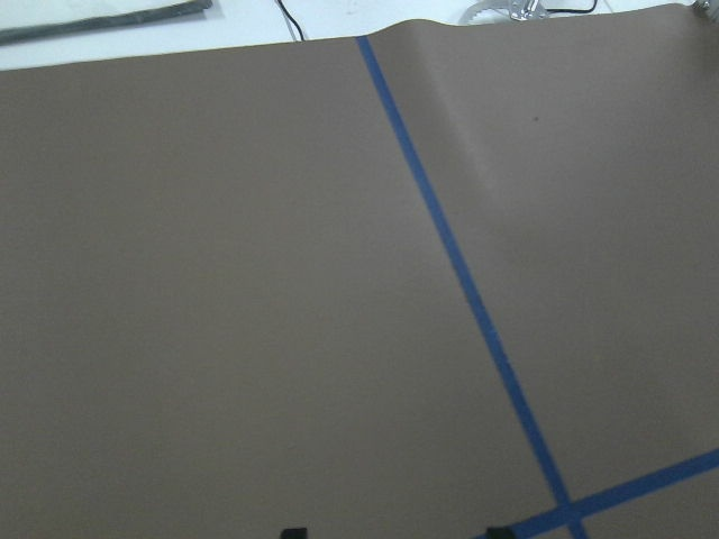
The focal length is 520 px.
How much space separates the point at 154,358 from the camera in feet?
1.05

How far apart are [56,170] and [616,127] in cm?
44.4

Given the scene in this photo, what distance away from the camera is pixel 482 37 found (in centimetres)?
47.8

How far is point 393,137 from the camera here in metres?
0.42

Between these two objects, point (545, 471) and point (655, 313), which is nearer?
point (545, 471)

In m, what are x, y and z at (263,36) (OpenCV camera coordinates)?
(-0.111, -0.270, 0.597)

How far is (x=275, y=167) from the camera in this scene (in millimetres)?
390

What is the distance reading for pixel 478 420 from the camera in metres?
0.33

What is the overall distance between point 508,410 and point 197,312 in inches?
8.15

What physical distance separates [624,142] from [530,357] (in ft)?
0.73

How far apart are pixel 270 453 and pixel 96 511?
0.316 feet

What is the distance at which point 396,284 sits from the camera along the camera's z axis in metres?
0.36

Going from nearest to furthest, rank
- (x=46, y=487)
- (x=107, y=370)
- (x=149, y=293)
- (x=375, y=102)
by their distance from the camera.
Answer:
(x=46, y=487) → (x=107, y=370) → (x=149, y=293) → (x=375, y=102)

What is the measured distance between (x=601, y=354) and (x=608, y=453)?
0.07 metres

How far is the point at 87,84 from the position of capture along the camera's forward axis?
403mm

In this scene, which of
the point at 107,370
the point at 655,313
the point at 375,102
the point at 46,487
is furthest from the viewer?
the point at 375,102

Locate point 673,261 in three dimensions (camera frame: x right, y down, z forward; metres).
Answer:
(0.237, -0.009, 0.394)

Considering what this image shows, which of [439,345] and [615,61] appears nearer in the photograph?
[439,345]

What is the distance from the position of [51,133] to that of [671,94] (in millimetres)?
522

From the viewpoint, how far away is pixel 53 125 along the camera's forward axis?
38.4cm

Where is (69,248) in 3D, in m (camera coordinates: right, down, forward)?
(-0.192, -0.016, 0.344)

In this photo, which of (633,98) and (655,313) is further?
(633,98)

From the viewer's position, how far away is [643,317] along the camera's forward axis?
37.0 cm
